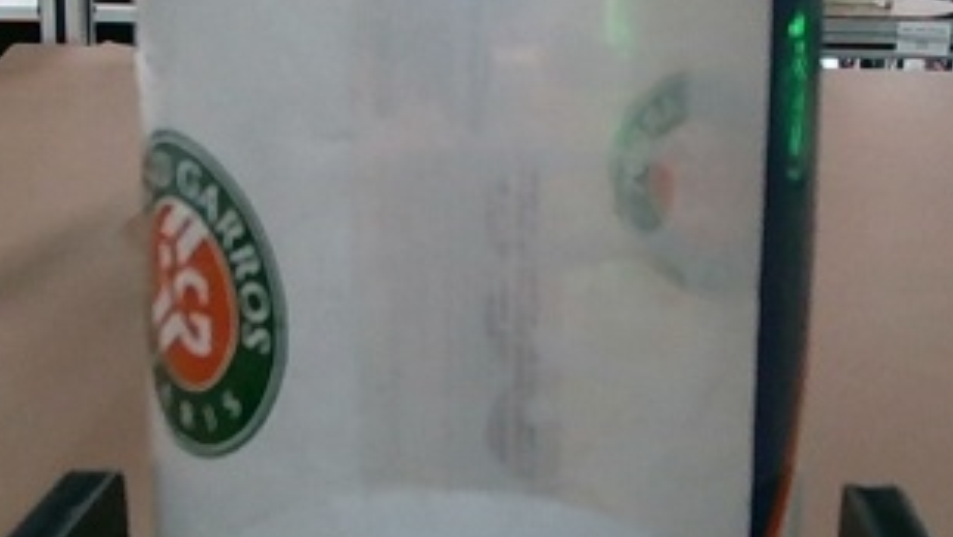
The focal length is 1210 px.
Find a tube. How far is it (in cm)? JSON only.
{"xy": [488, 113], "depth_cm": 9.9}
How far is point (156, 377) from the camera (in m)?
0.12
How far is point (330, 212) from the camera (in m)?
0.10
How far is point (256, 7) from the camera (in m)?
0.10
